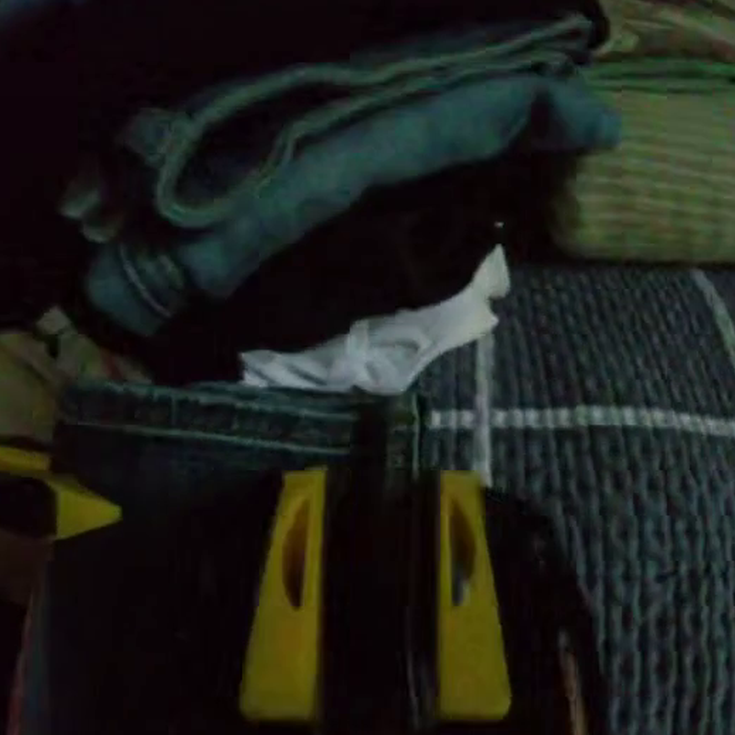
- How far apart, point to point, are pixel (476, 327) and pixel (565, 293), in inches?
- 3.4in.
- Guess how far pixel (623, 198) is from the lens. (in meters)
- 0.242m.
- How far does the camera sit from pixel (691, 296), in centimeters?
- 25.6cm.
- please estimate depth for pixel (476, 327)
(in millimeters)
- 274mm.
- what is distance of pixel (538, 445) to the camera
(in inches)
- 8.6in.
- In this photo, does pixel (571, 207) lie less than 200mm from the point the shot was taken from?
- No.
